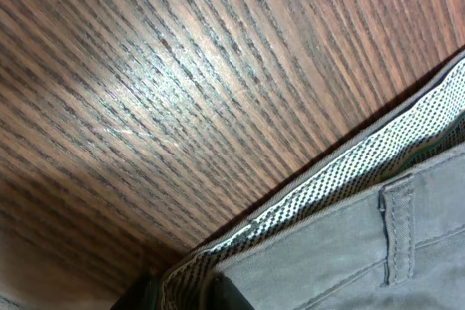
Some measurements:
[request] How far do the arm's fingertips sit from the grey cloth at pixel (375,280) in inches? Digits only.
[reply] 3.4
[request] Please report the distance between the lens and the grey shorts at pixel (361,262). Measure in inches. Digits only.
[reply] 4.8
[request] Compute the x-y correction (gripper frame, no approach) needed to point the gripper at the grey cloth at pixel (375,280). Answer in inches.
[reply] 3.1 right; 0.9 down
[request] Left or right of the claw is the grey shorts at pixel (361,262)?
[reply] right
